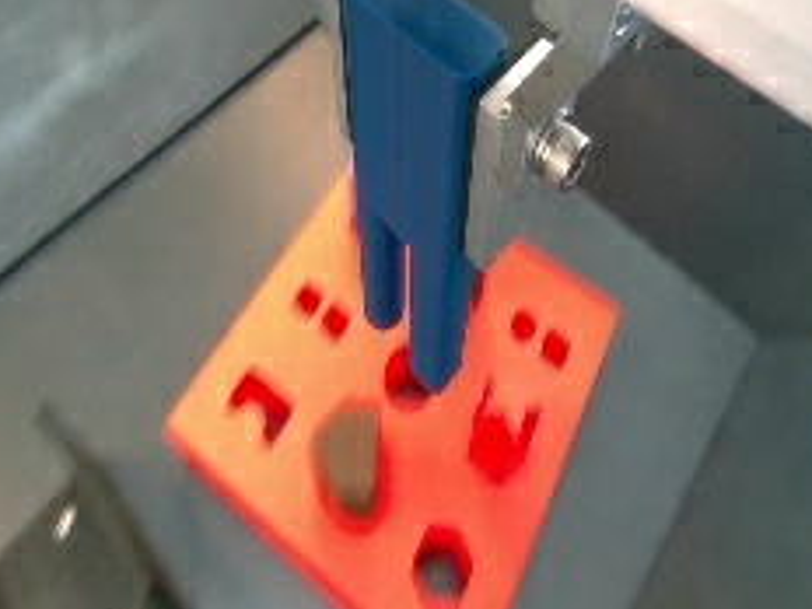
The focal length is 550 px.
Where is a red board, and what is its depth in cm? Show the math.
Location: (470, 474)
Edges: (250, 308), (541, 514)
Size in the image = √((541 − 250)² + (514 − 308)²) = 357 px
Real size ≈ 22.5 cm
Depth = focal length × real size / size in the image = 550 × 22.5 / 357 = 34.7 cm
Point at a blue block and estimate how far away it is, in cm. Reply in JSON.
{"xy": [418, 57], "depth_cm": 11.2}
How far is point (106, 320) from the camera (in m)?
0.45
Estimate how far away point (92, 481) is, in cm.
33.8
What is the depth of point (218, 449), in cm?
35.2
